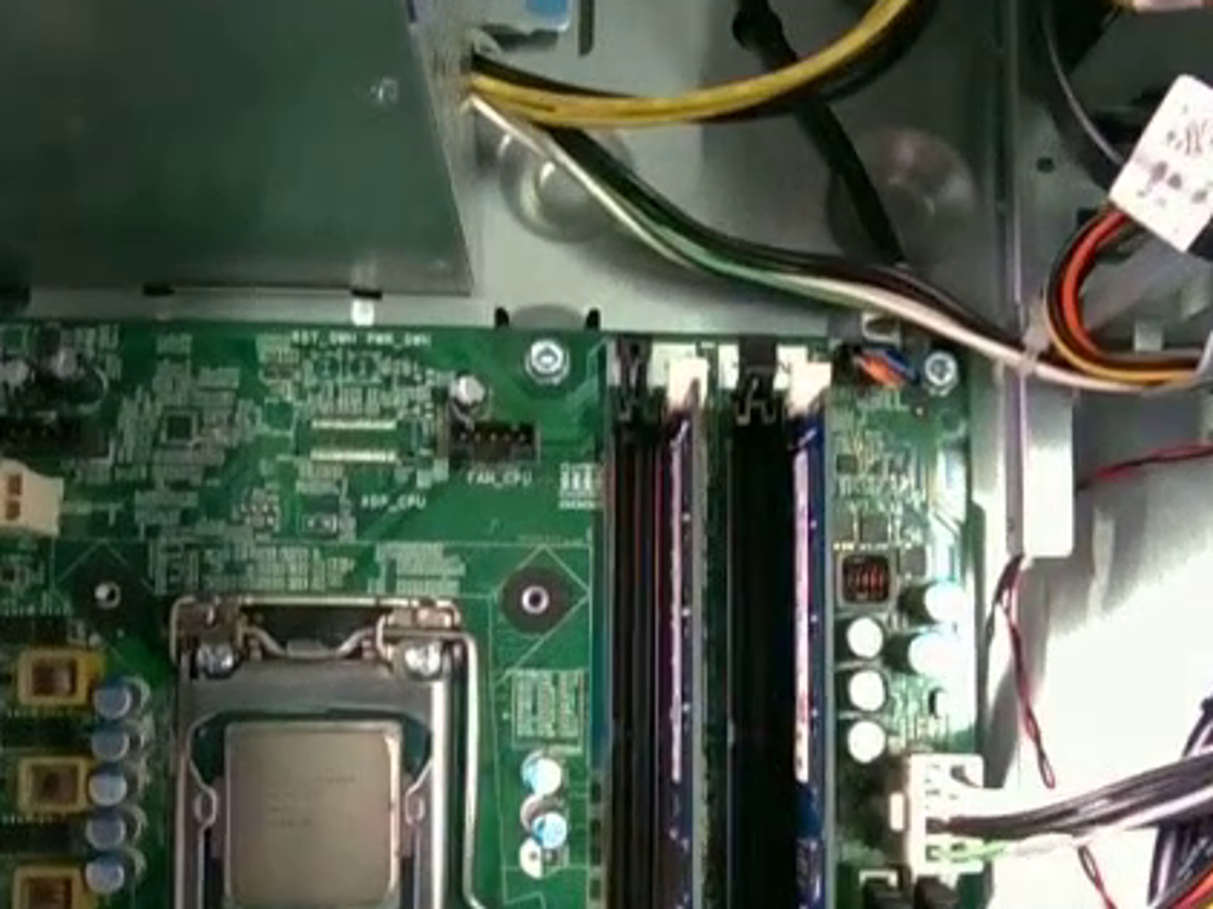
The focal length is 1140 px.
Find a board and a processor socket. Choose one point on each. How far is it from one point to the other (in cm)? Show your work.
Board: at (222, 458), depth ≈ 20.3 cm
Processor socket: at (311, 832), depth ≈ 19.4 cm
Gap across the image ≈ 6.8 cm
Depth gap = 20.3 - 19.4 = 0.9 cm
Total distance = √(gap across the image² + depth gap²) = √(6.8² + 0.9²) = 6.9 cm
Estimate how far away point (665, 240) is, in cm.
20.3
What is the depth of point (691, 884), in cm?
19.2
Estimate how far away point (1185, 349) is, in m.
0.19
